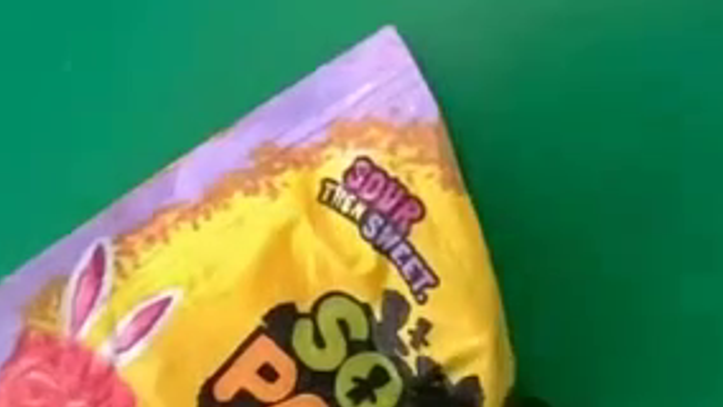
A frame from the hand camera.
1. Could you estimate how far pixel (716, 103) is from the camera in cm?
10.9 cm.
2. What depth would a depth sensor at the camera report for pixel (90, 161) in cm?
12.1 cm.
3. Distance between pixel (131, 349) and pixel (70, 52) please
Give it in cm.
4.4 cm.
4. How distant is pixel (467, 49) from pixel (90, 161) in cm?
5.6 cm.
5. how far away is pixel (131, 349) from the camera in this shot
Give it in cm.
10.9 cm.
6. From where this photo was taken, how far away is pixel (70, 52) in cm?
12.1 cm.
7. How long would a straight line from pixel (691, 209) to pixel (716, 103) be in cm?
1.4 cm.
